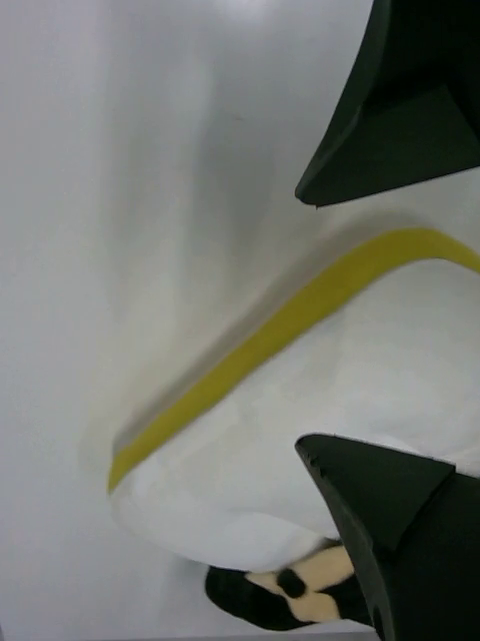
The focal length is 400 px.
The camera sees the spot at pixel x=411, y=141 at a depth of 96 millimeters.
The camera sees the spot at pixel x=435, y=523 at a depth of 85 millimeters.
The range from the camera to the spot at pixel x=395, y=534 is 80 millimeters.
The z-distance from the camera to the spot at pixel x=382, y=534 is 80 millimeters.
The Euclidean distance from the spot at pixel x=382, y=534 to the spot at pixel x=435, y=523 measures 14 millimeters.
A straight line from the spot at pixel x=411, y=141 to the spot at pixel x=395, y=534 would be 90 millimeters long.
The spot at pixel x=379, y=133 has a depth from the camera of 91 millimeters.
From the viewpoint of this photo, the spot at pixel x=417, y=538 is 79 millimeters away.
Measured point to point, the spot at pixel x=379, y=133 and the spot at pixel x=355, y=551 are 97 millimeters apart.
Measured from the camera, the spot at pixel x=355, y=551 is 89 millimeters away.
